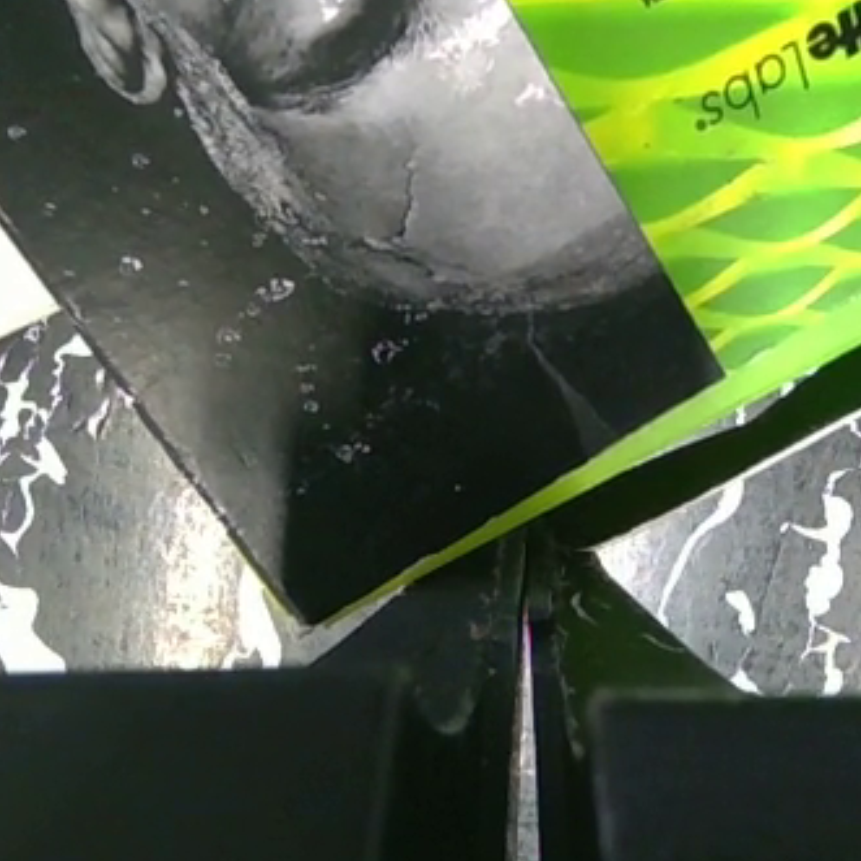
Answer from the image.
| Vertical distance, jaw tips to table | 0.070 m |
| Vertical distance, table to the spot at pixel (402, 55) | 0.125 m |
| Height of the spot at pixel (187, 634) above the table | 0.000 m |
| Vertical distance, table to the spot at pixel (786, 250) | 0.123 m |
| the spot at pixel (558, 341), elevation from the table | 0.125 m |
